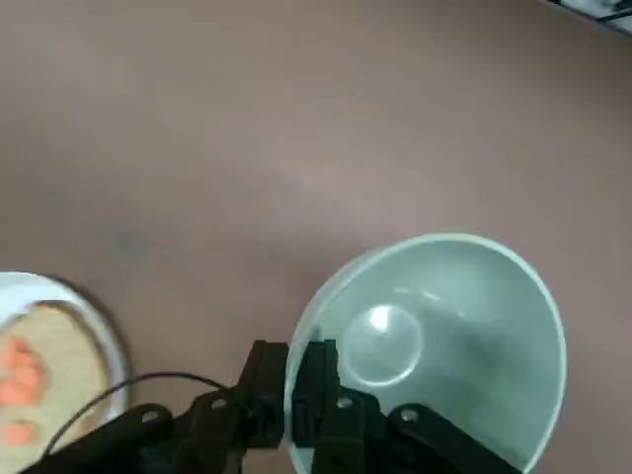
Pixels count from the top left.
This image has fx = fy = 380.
### Please report the distance between the lens and the spot at pixel (112,27).
Options: 17.6 cm | 31.2 cm | 55.1 cm | 10.0 cm
31.2 cm

### What distance separates the spot at pixel (493,361) from the camera?
Options: 11.2 cm | 16.9 cm
16.9 cm

### Say how far the spot at pixel (182,365) is from the spot at pixel (193,93).
Options: 81.5 cm | 21.4 cm | 41.8 cm | 11.0 cm
21.4 cm

### Where along the depth axis is the spot at pixel (428,224), counting from the camera?
Options: 27.0 cm | 56.8 cm | 250.1 cm | 119.1 cm
27.0 cm

